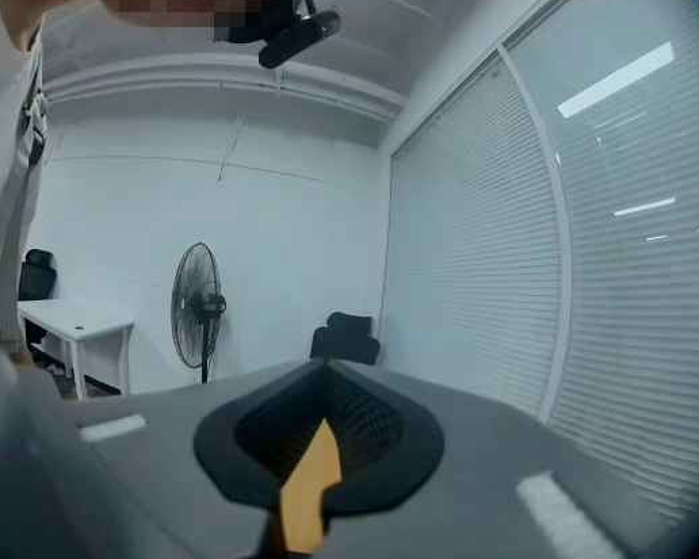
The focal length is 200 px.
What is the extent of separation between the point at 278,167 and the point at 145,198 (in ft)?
3.864

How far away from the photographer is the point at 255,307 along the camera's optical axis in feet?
4.719

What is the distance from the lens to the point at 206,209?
1306mm

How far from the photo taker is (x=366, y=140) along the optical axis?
67.27 inches

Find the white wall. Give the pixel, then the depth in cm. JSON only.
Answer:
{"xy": [256, 232], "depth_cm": 143.5}

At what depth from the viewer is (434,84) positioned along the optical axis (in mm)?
923

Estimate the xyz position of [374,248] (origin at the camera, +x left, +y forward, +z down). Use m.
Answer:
(-0.201, 1.614, -0.246)

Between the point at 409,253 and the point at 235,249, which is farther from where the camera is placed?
the point at 235,249

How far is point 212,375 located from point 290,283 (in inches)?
38.38

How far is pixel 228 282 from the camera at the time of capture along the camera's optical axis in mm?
1374

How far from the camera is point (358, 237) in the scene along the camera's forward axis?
1675mm

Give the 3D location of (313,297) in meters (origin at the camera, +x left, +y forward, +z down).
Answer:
(0.277, 1.569, 0.139)

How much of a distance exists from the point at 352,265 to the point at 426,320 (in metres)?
0.806

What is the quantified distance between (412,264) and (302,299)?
2.790 ft

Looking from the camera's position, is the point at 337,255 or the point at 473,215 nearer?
the point at 473,215

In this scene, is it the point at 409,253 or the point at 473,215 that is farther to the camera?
the point at 409,253

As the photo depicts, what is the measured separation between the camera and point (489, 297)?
2.275ft

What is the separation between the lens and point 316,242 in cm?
157.4
